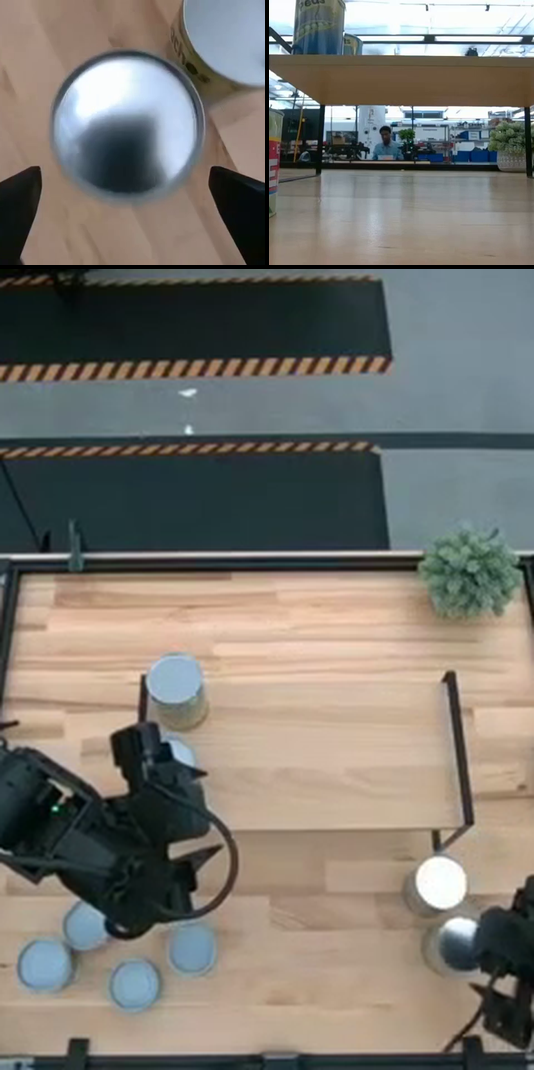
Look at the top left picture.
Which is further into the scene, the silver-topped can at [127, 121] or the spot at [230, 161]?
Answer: The spot at [230, 161].
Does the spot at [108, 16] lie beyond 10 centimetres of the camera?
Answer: Yes.
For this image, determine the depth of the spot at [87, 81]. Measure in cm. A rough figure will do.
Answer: 10 centimetres.
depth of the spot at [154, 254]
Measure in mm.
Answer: 191 millimetres.
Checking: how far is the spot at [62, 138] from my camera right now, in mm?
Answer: 97 millimetres.
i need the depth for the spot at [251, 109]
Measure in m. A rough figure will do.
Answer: 0.20 metres.
